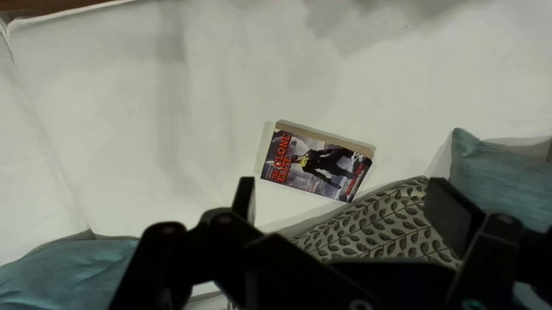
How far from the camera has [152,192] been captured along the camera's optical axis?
61.1 centimetres

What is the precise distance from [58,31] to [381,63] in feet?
1.679

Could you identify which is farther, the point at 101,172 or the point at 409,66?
the point at 101,172

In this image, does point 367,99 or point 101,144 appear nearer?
point 367,99

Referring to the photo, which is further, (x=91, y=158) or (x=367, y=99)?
(x=91, y=158)

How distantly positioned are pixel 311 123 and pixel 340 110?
0.171 ft

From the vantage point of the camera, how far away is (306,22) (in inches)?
18.51

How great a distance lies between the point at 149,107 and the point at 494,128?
0.575m

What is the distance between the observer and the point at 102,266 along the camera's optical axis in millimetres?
617

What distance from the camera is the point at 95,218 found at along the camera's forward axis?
643mm

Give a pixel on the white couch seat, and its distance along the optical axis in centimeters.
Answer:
(207, 120), 54.5 centimeters

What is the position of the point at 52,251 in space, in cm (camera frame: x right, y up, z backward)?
(-46.9, -19.8, -65.7)

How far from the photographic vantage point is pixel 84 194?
24.51 inches

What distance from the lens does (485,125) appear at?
51.5 centimetres

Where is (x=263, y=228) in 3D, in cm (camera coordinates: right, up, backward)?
(-3.1, -14.5, -63.0)

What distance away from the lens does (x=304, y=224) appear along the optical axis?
2.030 ft

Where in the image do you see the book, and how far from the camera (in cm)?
(317, 164), 52.4 cm

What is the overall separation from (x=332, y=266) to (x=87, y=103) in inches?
23.05

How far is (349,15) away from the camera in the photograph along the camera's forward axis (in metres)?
0.462
